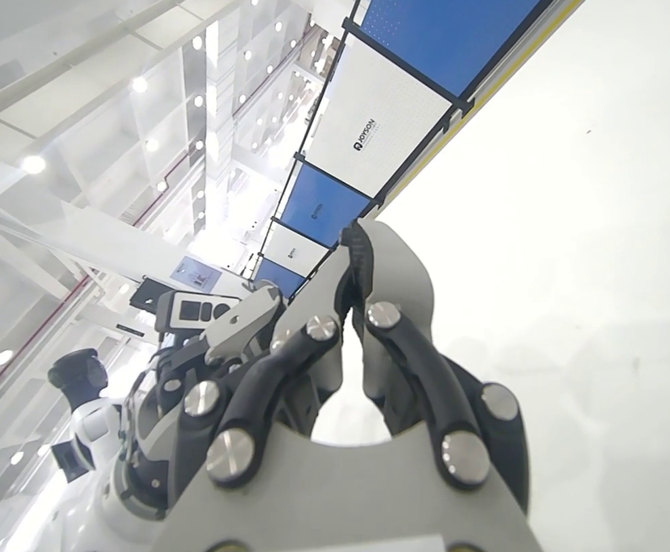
Along the viewing direction, how far away is point (478, 70)? (in m) Answer: 1.94
checking depth order, point (65, 62) or point (444, 63) nearer the camera? Answer: point (444, 63)
Please identify which of point (68, 159) and point (228, 116) is nearest the camera. Answer: point (68, 159)
From the camera's point of view, is point (47, 17) or point (80, 328) farther away? Answer: point (80, 328)
How far are point (68, 159) and point (478, 70) from each other? (in m) Answer: 6.86
